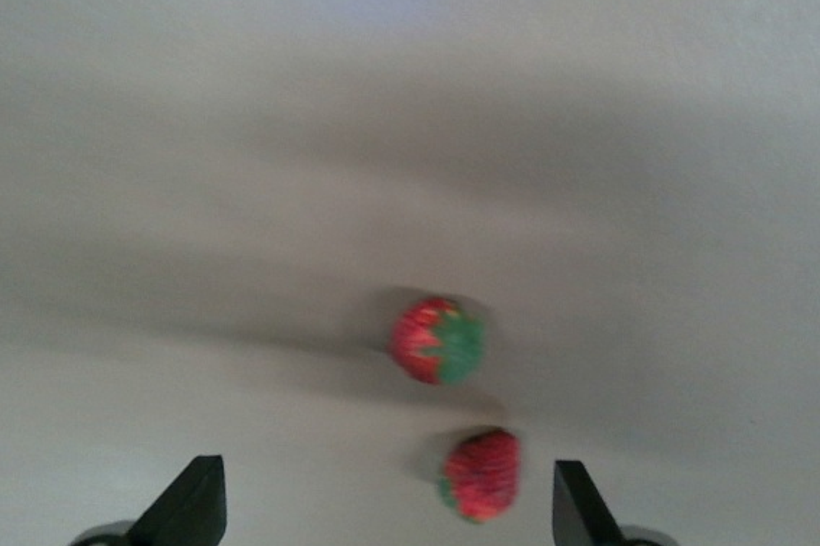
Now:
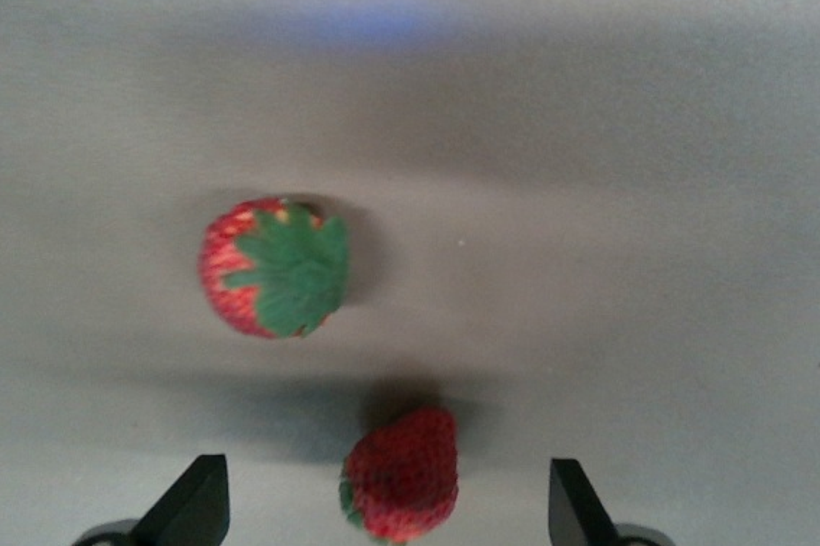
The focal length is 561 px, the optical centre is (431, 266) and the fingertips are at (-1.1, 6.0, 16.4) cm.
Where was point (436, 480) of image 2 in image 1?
[505, 479]
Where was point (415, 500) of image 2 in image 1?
[493, 492]
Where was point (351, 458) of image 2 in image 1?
[445, 464]
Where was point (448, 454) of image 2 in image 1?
[514, 462]
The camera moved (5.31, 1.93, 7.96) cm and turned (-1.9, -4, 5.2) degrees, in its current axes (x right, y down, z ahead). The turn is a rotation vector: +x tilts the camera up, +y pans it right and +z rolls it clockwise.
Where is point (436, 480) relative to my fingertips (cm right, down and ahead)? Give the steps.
In image 1: (505, 479)
Lens distortion: small
With the camera's turn undone = (505, 479) rotated by (1.9, 4, -5.2) degrees = (562, 451)
Shift in x = 562 − 436 = 126 px
Pixels from centre = 562 − 431 = 131 px
Depth = (focal length × move right − pixels from centre × move ahead) ÷ shift = (561 × 5.31 − 131 × 7.96) ÷ 126 = (2978.91 − 1042.76) ÷ 126 = 1936.15 ÷ 126 = 15.4 cm
Right of the camera = (x − centre x) × depth ÷ focal length = (436 − 431) × 15.4 ÷ 561 = 0.1 cm
Down from the camera = (y − centre y) × depth ÷ focal length = (480 − 266) × 15.4 ÷ 561 = 5.9 cm
From the fingertips = (right, down, depth) − fingertips = (0.1, 5.9, 15.4) − (-1.1, 6.0, 16.4) = (1.2, -0.1, -1.0) cm
Between the fingers? yes
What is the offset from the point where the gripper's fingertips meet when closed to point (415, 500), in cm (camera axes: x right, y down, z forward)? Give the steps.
In image 1: (493, 492)
Lens distortion: small
With the camera's turn undone = (493, 492) rotated by (1.9, 4, -5.2) degrees = (551, 465)
Shift in x = 551 − 415 = 136 px
Pixels from centre = 551 − 431 = 120 px
Depth = (focal length × move right − pixels from centre × move ahead) ÷ shift = (561 × 5.31 − 120 × 7.96) ÷ 136 = (2978.91 − 955.2) ÷ 136 = 2023.71 ÷ 136 = 14.9 cm
Right of the camera = (x − centre x) × depth ÷ focal length = (415 − 431) × 14.9 ÷ 561 = -0.4 cm
Down from the camera = (y − centre y) × depth ÷ focal length = (500 − 266) × 14.9 ÷ 561 = 6.2 cm
From the fingertips = (right, down, depth) − fingertips = (-0.4, 6.2, 14.9) − (-1.1, 6.0, 16.4) = (0.7, 0.2, -1.5) cm
Between the fingers? yes
